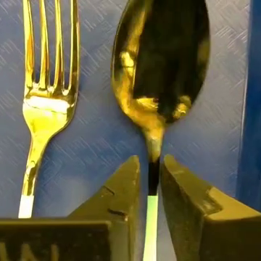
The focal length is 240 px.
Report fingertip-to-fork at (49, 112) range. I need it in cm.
5.9
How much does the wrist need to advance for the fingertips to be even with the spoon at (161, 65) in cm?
1.8
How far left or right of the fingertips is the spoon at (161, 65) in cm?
right: 0.3
